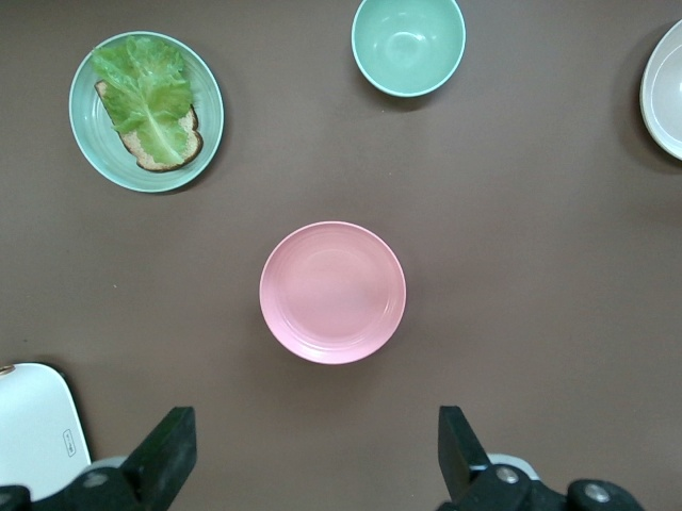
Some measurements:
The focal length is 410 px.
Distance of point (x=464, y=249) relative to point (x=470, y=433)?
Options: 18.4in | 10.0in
18.4in
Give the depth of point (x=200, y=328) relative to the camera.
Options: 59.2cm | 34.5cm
59.2cm
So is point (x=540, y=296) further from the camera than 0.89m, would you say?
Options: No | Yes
No
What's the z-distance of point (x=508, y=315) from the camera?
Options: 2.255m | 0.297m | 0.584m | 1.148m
0.584m
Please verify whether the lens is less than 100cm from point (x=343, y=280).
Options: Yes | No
Yes
